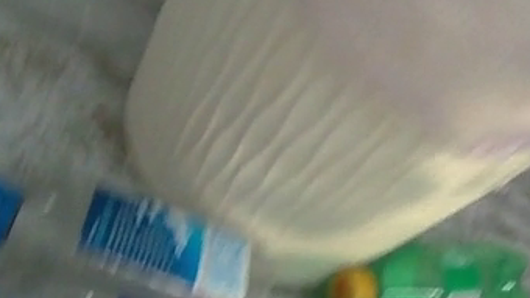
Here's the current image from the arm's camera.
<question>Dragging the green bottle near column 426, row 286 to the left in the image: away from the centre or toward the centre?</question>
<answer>toward the centre</answer>
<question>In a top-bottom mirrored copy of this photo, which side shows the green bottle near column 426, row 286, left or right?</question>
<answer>right</answer>
